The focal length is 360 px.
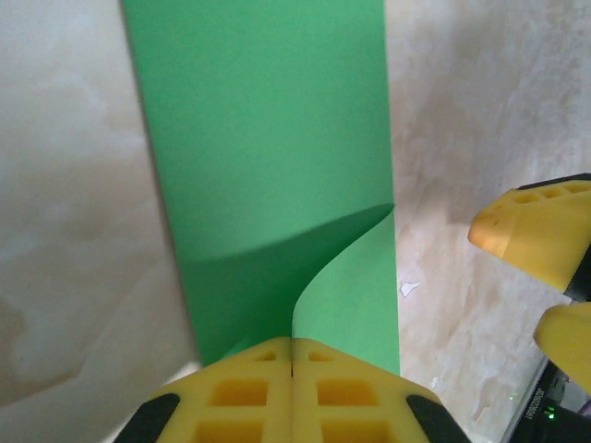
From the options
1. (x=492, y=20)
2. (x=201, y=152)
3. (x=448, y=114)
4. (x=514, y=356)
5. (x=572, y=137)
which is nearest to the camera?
(x=201, y=152)

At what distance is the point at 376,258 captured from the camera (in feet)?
0.488

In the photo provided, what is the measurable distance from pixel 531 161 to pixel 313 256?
0.236 metres

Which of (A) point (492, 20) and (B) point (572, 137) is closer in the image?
(A) point (492, 20)

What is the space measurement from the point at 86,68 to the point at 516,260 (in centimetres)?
19.7

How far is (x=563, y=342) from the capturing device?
0.108m

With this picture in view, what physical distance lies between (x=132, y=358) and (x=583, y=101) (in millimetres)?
458

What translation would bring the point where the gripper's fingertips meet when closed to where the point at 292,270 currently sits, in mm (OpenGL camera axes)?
(0, 19, -25)

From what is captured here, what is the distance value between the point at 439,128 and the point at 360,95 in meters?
0.061

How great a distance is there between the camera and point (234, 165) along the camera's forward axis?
9.9cm

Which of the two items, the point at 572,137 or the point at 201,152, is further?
the point at 572,137

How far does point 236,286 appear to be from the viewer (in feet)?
0.341

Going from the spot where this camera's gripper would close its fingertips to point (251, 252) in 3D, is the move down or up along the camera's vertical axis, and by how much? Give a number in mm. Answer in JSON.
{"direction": "up", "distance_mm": 26}

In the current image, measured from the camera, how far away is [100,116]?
7.5cm

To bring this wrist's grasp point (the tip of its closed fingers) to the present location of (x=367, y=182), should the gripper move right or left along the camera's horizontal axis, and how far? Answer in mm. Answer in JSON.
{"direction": "right", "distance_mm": 29}

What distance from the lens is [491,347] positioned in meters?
0.263

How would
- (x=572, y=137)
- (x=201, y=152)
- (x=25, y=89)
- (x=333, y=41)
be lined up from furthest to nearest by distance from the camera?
(x=572, y=137), (x=333, y=41), (x=201, y=152), (x=25, y=89)

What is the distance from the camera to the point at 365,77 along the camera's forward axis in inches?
5.15

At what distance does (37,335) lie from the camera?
7.2cm

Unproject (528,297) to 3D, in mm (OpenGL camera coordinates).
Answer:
(209, -64, -314)

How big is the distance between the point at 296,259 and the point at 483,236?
0.112 meters

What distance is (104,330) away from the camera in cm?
8.1

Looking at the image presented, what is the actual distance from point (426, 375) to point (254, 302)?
0.134m

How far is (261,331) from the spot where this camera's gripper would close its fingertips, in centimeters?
2.1

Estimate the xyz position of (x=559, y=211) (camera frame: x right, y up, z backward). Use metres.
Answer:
(0.126, 0.006, -0.168)

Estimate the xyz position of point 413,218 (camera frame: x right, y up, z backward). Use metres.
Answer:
(0.056, 0.003, -0.165)

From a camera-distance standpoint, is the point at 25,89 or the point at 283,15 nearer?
the point at 25,89
